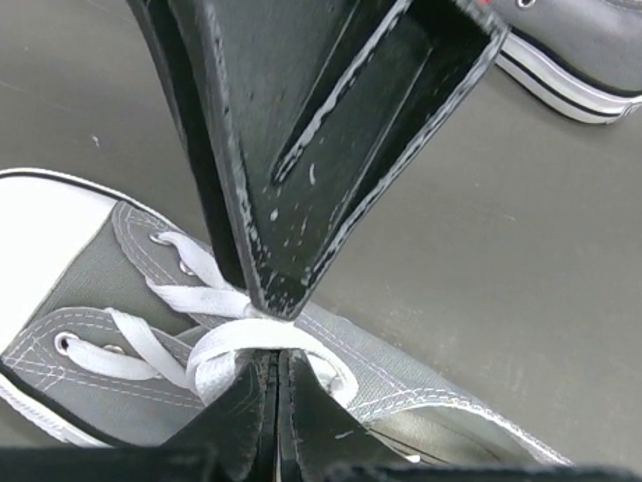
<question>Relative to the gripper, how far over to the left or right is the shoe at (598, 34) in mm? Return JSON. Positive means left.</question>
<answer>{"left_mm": -158}</answer>
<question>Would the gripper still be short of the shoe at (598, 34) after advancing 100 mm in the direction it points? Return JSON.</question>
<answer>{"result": true}</answer>
